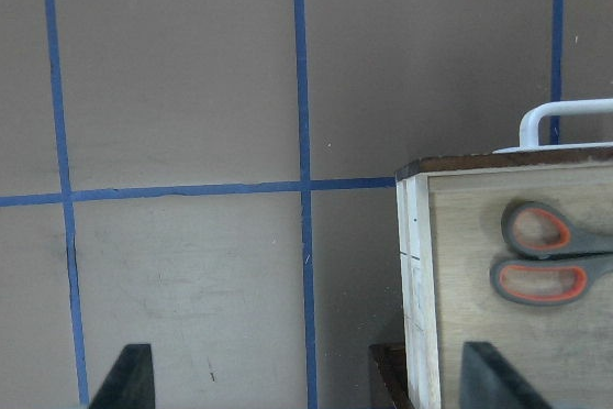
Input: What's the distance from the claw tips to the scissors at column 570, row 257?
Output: ~305mm
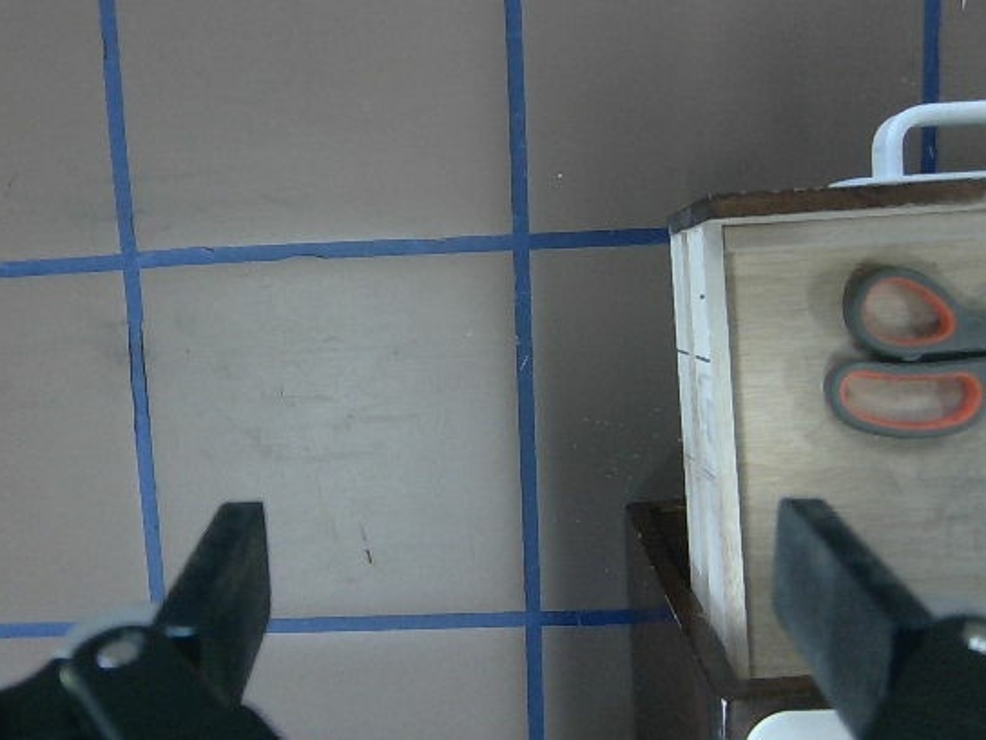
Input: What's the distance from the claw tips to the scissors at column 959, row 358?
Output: ~310mm
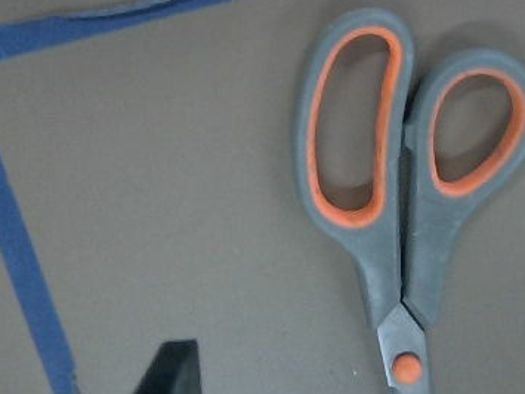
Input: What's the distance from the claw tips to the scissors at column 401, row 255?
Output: ~65mm
